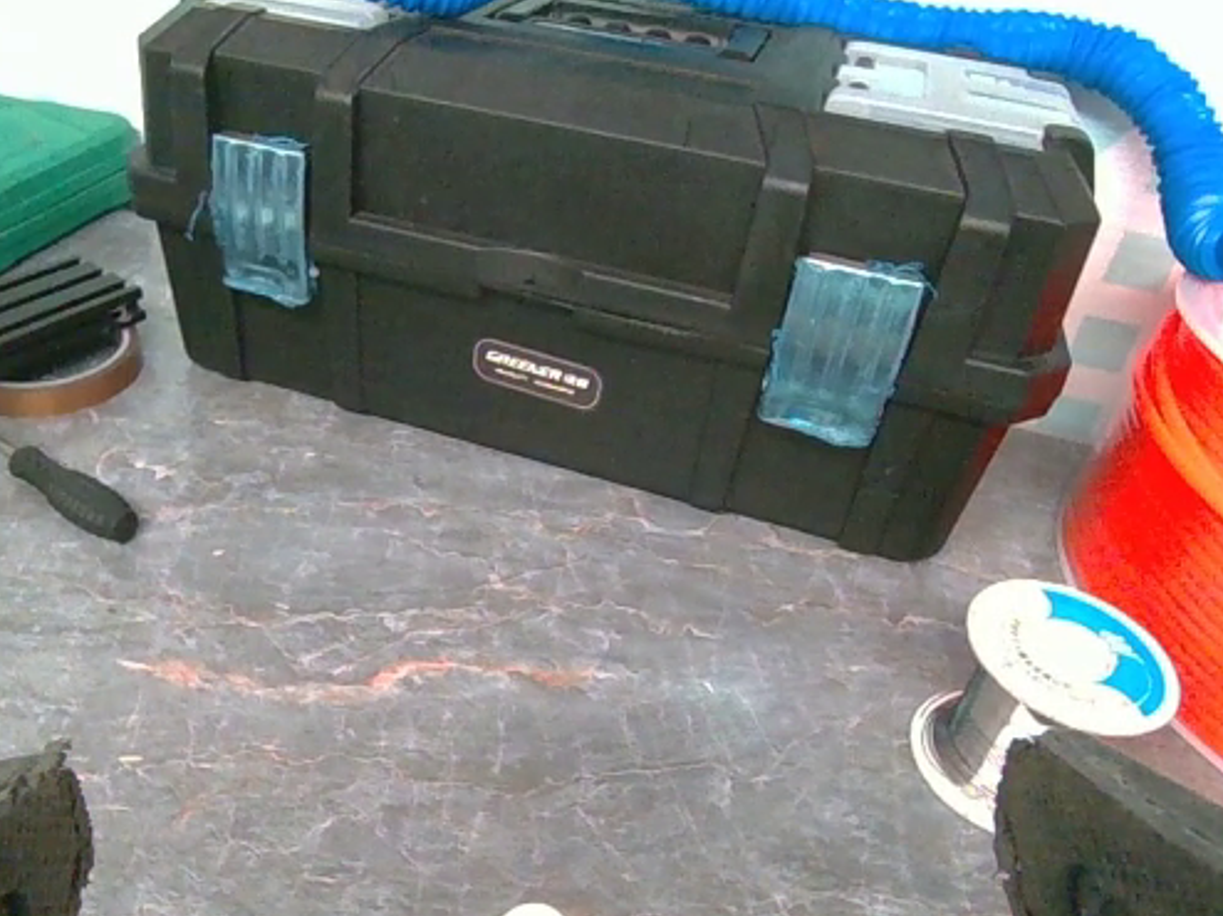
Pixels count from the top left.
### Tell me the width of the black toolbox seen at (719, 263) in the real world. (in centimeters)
22.6 cm

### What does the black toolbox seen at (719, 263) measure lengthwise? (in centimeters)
39.0 cm

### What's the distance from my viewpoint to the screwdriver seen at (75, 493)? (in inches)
15.9 in

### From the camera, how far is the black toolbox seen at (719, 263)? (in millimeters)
367 mm

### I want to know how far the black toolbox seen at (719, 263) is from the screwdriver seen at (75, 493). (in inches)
11.0 in

